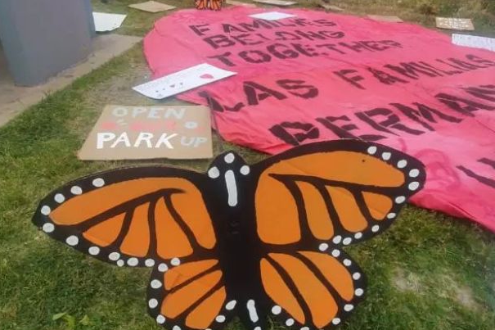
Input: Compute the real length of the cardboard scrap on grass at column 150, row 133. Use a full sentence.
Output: Based on the photo, the length of the cardboard scrap on grass at column 150, row 133 is estimated at 0.6 m.
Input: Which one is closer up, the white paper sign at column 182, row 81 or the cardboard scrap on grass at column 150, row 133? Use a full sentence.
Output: Looking at the white paper sign at column 182, row 81 and the cardboard scrap on grass at column 150, row 133, what sits nearer the lens is the cardboard scrap on grass.
